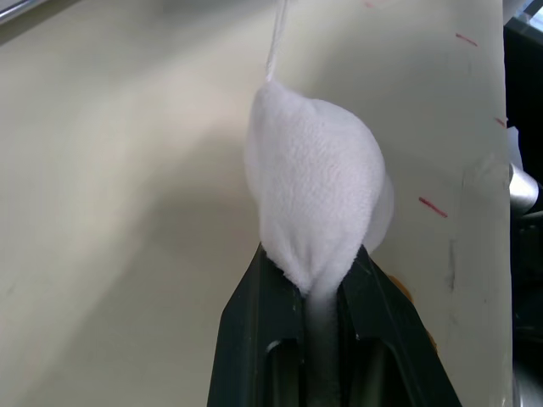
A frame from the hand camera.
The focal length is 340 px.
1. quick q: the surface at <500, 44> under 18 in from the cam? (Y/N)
Y
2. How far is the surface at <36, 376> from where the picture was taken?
That's 3.5 in.
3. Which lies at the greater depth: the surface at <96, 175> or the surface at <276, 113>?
The farther one is the surface at <96, 175>.
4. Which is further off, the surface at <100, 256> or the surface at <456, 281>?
The surface at <456, 281>.
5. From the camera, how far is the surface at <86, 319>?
Estimated at 3.9 in.
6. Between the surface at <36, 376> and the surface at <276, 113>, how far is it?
approx 3.7 in
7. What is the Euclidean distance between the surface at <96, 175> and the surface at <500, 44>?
About 12.3 in, straight-line.
